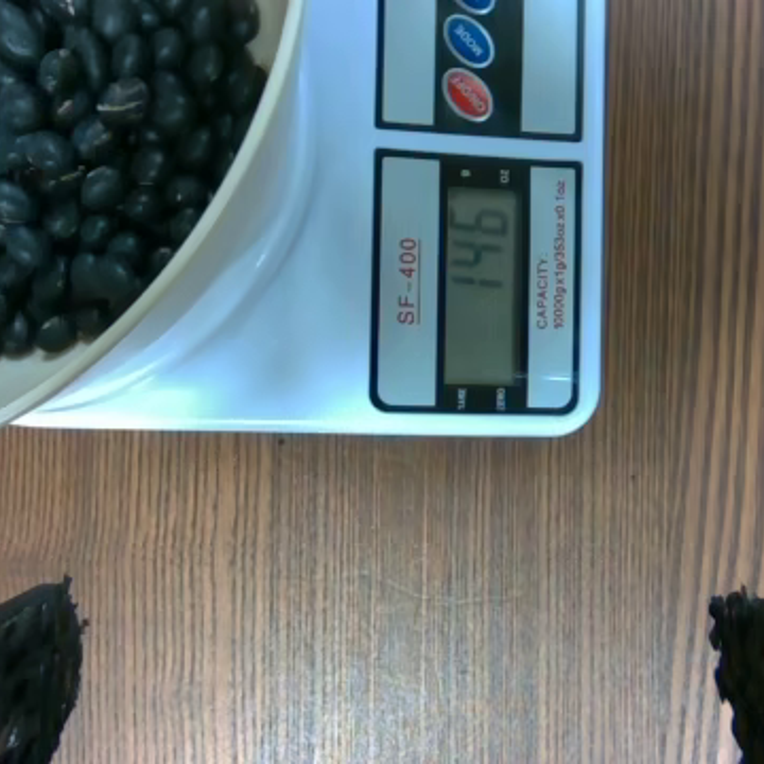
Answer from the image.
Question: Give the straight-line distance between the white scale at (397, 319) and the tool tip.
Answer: 3.8in

